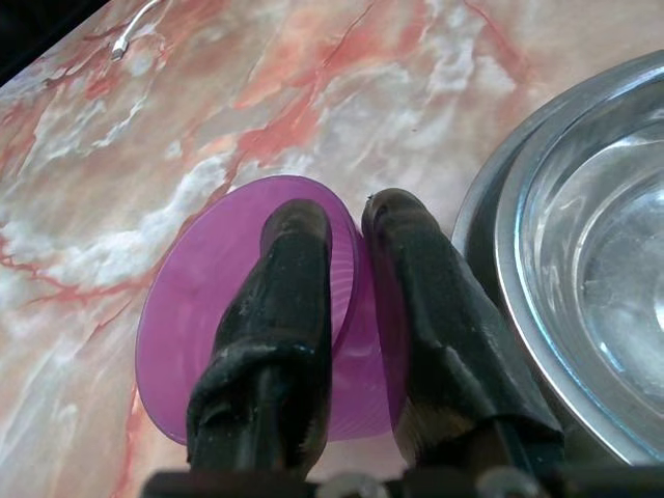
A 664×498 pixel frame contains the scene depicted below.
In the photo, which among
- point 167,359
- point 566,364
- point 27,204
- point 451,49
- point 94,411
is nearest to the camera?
point 566,364

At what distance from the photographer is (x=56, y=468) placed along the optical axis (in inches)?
7.97

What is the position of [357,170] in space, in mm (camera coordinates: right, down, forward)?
(16, -40, 238)

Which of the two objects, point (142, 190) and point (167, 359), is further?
point (142, 190)

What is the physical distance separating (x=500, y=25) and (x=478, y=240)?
0.590ft

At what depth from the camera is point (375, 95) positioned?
26.5 cm

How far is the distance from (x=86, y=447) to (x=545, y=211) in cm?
22.8

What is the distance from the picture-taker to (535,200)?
139mm

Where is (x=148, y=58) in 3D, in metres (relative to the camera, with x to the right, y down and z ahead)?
(-0.189, -0.190, 0.438)

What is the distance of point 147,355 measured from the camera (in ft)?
0.431

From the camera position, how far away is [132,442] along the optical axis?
0.194 meters

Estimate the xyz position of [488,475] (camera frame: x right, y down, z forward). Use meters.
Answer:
(0.020, 0.029, 0.052)

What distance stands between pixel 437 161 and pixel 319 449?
176 mm

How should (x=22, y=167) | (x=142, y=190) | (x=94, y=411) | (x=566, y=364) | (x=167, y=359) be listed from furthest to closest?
(x=22, y=167), (x=142, y=190), (x=94, y=411), (x=167, y=359), (x=566, y=364)

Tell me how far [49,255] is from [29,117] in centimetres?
26.9

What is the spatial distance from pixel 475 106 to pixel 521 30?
61 mm

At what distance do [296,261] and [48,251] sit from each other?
12.56 inches

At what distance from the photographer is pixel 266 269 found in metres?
0.068

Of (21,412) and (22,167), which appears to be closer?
(21,412)

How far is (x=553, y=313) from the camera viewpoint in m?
0.129

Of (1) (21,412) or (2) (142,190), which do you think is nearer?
(1) (21,412)

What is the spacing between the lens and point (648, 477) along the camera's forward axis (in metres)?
0.051

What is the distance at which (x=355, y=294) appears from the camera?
0.307 ft
